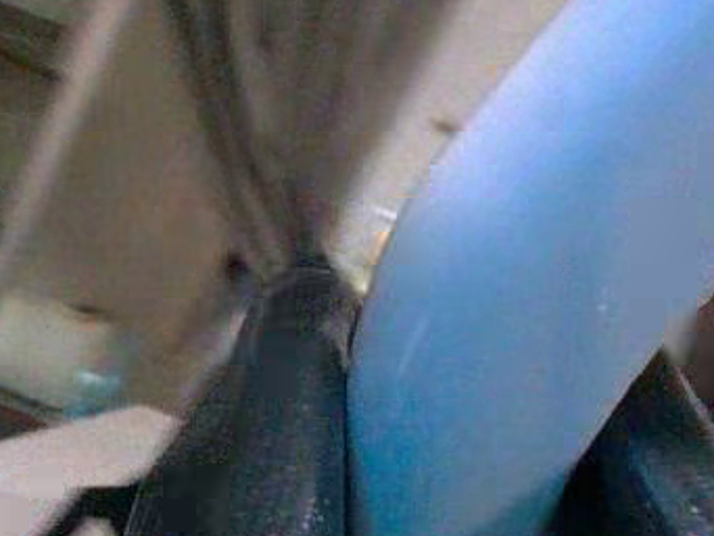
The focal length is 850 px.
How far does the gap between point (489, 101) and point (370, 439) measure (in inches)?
1.11

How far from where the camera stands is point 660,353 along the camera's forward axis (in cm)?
7.0

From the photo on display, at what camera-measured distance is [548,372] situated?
6.2 cm

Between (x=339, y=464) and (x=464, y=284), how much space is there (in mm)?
16

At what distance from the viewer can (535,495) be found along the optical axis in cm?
6.6

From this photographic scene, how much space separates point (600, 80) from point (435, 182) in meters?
0.015

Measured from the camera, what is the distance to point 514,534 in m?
0.067

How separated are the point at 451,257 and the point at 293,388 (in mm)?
15

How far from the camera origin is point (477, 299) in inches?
2.44

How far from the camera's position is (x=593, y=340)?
6.2 centimetres

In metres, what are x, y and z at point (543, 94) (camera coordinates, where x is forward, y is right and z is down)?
(0.062, 0.014, -0.013)

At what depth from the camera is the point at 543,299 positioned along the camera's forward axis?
0.200 ft

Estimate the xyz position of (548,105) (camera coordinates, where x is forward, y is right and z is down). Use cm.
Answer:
(6.1, 1.4, -1.2)

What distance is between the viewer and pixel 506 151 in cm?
6.2

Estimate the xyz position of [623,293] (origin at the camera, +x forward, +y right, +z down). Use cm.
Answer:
(6.1, 1.9, 0.2)

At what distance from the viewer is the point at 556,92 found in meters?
0.061

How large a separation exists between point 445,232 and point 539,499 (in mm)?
22
